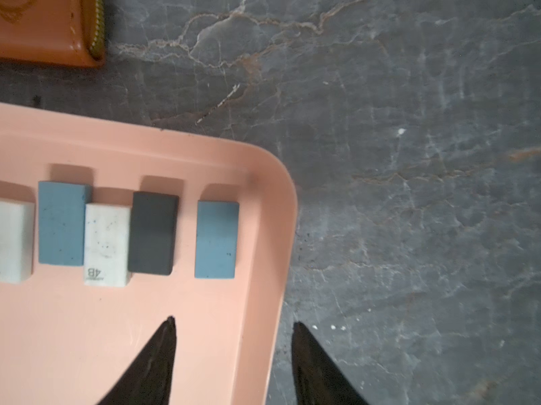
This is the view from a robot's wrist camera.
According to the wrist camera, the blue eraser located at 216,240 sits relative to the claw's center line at 0.3 inches up.
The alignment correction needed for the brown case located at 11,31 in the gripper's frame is 4.1 inches left and 4.2 inches up.
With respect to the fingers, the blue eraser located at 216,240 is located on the left.
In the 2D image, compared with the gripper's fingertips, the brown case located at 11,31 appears higher.
